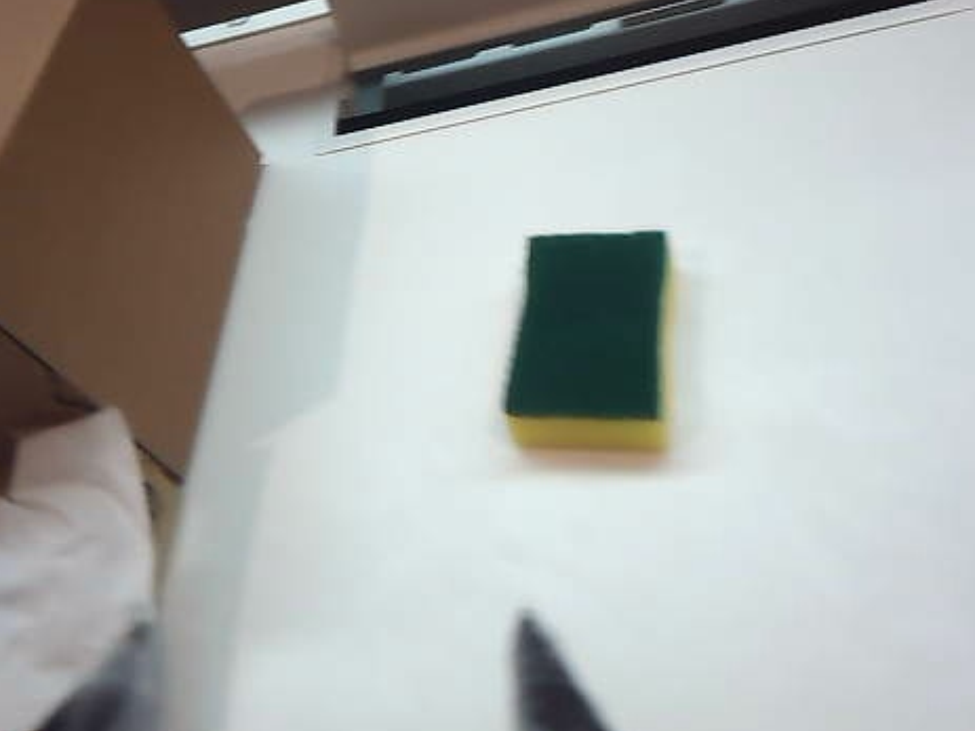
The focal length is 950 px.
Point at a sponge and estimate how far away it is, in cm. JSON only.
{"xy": [582, 388], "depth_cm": 41.9}
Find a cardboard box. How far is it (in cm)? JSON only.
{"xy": [22, 258], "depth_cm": 40.3}
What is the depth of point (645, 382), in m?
0.413
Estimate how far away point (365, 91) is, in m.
0.660
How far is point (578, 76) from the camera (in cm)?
60.4
